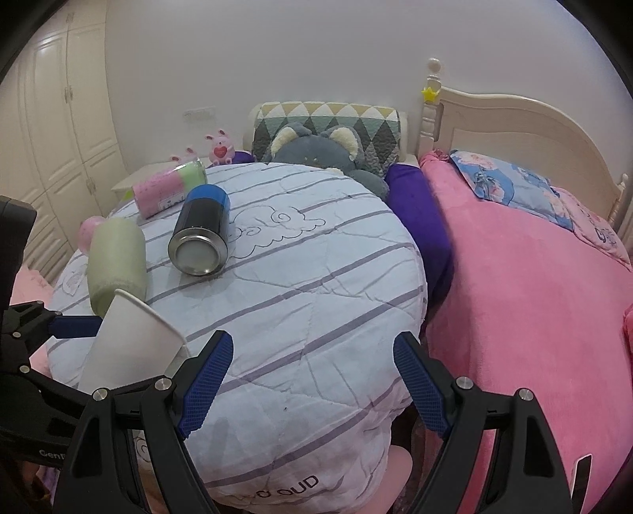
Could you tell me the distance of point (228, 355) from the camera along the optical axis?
108mm

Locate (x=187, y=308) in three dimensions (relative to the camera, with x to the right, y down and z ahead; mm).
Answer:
(-120, 36, 212)

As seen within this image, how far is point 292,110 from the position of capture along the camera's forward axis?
3.087ft

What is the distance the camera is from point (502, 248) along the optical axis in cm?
50.6

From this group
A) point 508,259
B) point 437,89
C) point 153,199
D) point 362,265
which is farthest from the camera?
point 437,89

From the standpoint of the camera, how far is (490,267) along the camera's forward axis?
464 millimetres

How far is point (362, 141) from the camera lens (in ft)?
2.940

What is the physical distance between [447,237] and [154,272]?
0.625 metres

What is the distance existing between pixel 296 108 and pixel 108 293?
1.097 metres

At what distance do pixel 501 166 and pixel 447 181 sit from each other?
0.389m

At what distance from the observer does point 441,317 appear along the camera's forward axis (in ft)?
1.795

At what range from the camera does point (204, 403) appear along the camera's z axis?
76mm

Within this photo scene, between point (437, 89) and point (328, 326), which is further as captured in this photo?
point (437, 89)

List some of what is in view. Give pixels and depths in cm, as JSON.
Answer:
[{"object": "quilt", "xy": [317, 277], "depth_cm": 23.8}, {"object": "cup", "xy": [131, 344], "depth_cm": 12.7}, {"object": "plush toy", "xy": [317, 154], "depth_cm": 85.4}]

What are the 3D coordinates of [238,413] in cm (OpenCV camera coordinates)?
(-5.1, 9.8, 14.2)

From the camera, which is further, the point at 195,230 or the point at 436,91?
the point at 436,91

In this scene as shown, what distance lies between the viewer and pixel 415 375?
8.5 cm

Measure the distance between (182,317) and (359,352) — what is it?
160mm
